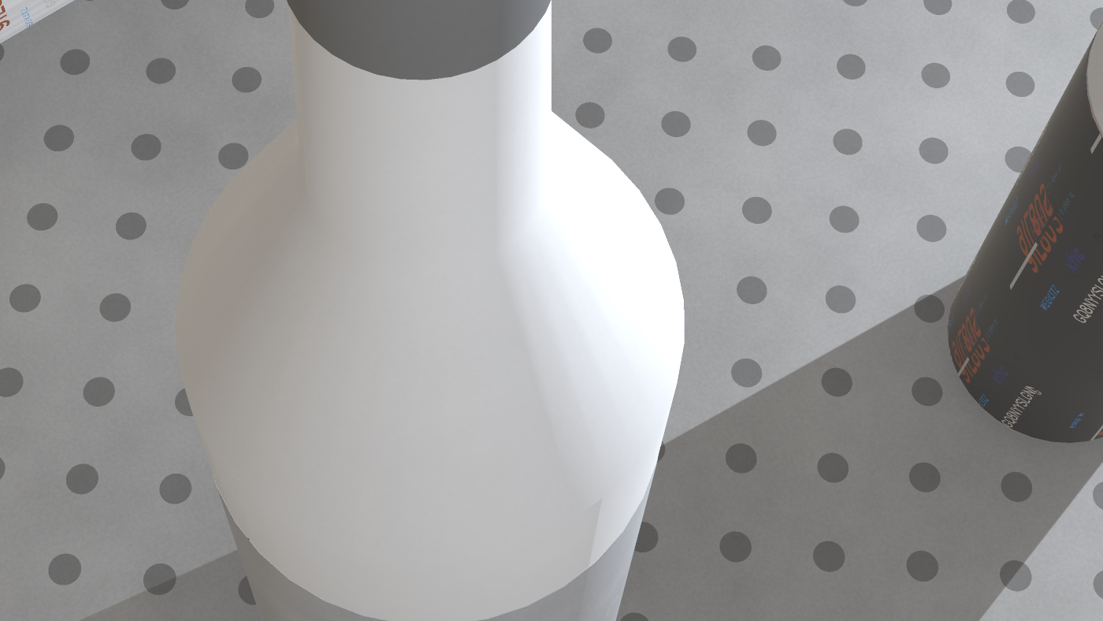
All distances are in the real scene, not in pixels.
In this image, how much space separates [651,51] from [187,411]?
0.498 feet

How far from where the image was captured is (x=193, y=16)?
548 mm

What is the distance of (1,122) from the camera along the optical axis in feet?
1.751

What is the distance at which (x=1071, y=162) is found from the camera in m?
0.414

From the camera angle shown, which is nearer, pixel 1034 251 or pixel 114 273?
pixel 1034 251

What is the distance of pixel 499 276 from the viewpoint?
0.876 ft

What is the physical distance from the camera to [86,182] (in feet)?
1.733

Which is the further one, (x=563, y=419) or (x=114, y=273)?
(x=114, y=273)

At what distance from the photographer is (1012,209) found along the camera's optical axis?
0.456 m

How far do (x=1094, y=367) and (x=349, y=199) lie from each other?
10.10 inches

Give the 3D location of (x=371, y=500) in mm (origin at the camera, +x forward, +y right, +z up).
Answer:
(293, -25, -26)

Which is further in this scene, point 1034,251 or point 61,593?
point 61,593

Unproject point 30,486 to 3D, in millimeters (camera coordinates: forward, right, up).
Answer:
(497, -122, -41)

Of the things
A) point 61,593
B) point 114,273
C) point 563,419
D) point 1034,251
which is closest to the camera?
point 563,419

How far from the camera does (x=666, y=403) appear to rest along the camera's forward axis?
1.021 feet

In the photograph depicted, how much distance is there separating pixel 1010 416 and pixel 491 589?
218mm

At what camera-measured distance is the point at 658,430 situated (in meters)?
0.312

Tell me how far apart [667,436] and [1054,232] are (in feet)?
0.381

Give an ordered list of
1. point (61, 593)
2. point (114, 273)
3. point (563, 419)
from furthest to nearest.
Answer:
1. point (114, 273)
2. point (61, 593)
3. point (563, 419)

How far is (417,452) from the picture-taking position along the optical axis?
286 millimetres

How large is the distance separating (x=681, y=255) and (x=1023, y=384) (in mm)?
92

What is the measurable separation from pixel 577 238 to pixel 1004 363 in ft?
0.758

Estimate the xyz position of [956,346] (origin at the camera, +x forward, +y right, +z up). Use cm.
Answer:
(50.8, 9.7, -0.9)
